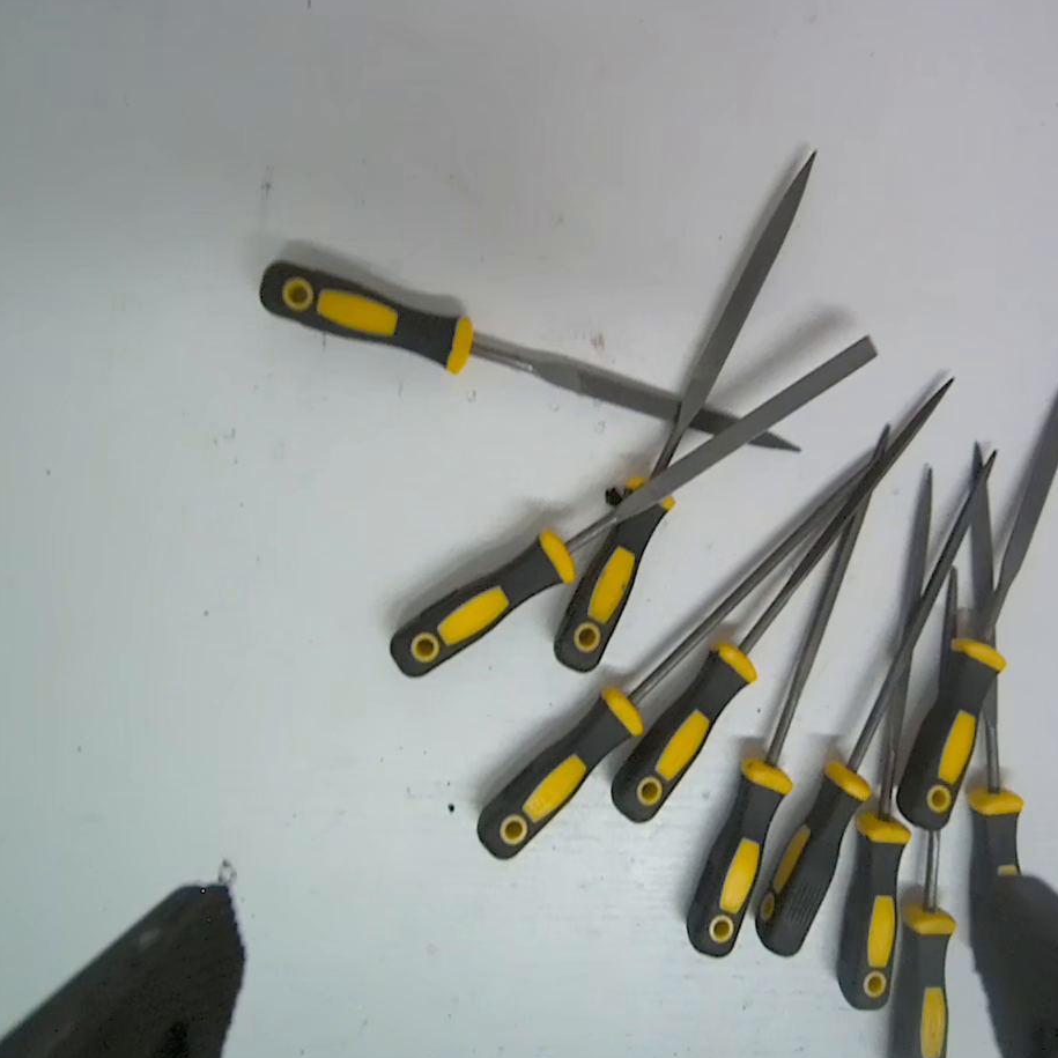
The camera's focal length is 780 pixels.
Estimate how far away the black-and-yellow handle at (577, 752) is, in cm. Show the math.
Real size ≈ 6.1 cm
Edge pixels: (485, 845), (630, 701)
Apparent size = √((630 - 485)² + (845 - 701)²) = 204 px
Distance from the camera = focal length × real size / apparent size = 780 × 6.1 / 204 = 23.3 cm
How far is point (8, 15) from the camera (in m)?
0.223
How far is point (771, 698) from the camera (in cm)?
27.2
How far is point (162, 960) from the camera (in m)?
0.080
